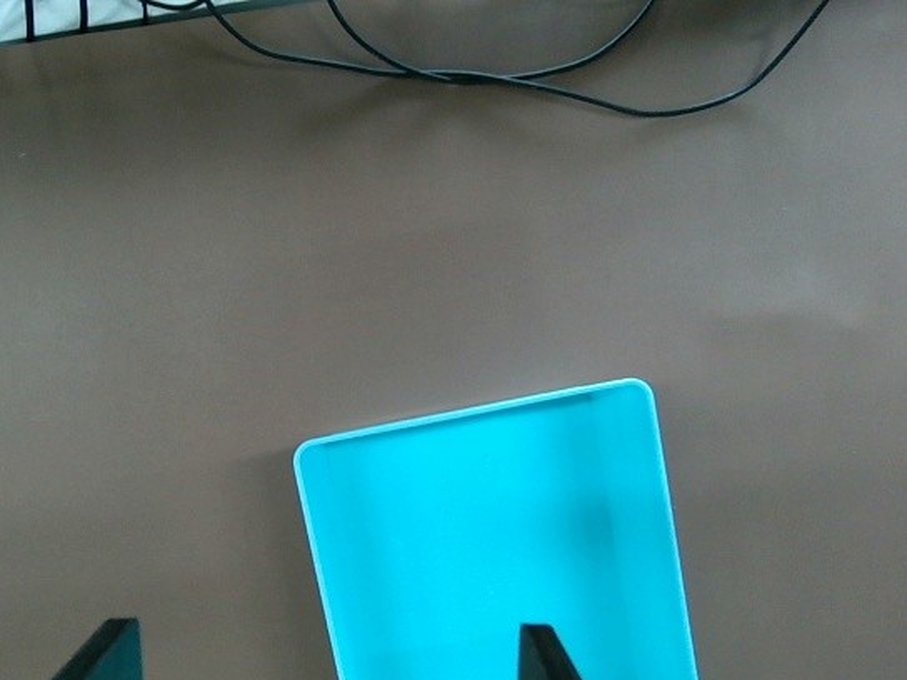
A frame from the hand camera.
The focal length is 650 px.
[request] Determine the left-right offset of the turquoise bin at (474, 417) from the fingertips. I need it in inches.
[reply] 3.6 in to the right
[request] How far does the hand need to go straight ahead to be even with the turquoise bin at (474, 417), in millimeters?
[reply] around 359 mm
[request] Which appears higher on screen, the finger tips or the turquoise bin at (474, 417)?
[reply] the turquoise bin at (474, 417)
